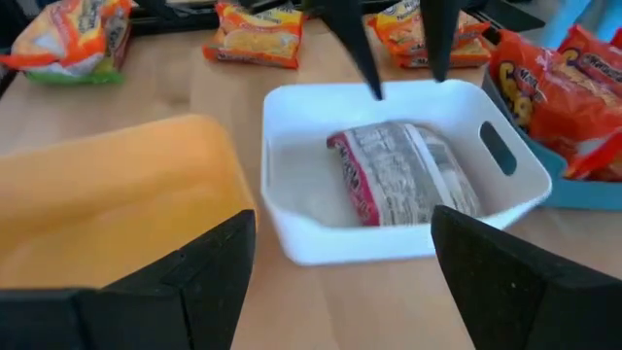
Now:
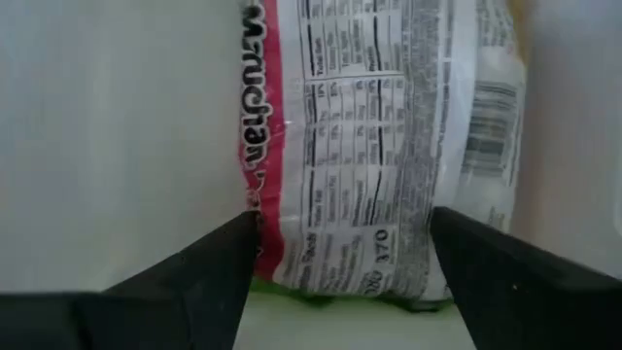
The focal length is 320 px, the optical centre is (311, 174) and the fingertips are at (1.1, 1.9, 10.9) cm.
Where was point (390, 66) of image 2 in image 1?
[395, 151]
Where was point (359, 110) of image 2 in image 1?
[389, 164]
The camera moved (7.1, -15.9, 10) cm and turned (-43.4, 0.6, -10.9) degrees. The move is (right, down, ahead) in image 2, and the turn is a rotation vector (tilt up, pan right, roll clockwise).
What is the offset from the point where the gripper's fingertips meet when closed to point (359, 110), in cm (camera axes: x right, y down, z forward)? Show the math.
Match in image 1: (389, 164)
Lens distortion: small
With the camera's turn undone = (389, 164) rotated by (43.4, -0.6, 10.9) degrees = (445, -120)
Parallax in y = -120 − 110 = -230 px
Pixels from centre = -120 − 174 = -294 px
Depth = (focal length × move down − pixels from centre × move ahead) ÷ parallax = (320 × (-15.9) − (-294) × 10) ÷ (-230) = (-5088 − (-2940)) ÷ (-230) = -2148 ÷ (-230) = 9.3 cm
Right of the camera = (x − centre x) × depth ÷ focal length = (359 − 311) × 9.3 ÷ 320 = 1.4 cm
Down from the camera = (y − centre y) × depth ÷ focal length = (110 − 174) × 9.3 ÷ 320 = -1.9 cm
From the fingertips = (right, down, depth) − fingertips = (1.4, -1.9, 9.3) − (1.1, 1.9, 10.9) = (0.3, -3.8, -1.6) cm
Between the fingers? no
